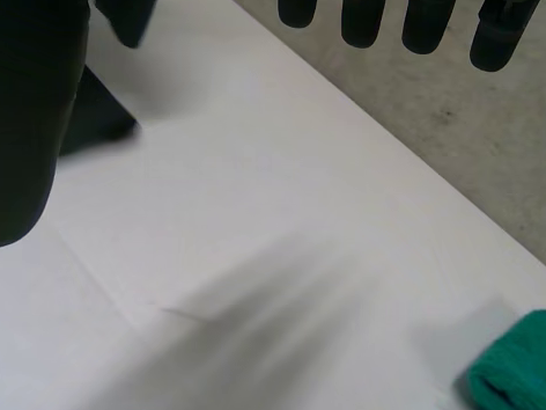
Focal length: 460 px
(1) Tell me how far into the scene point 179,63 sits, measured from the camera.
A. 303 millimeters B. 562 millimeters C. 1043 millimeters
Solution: B
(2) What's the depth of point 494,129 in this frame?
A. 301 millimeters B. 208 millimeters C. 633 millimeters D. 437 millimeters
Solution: C
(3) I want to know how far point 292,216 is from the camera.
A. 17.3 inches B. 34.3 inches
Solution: A
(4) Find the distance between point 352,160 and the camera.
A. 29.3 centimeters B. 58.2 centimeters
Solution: B
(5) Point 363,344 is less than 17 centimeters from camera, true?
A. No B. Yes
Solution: A
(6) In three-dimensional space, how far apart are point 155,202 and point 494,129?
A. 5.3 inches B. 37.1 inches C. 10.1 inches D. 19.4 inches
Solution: D
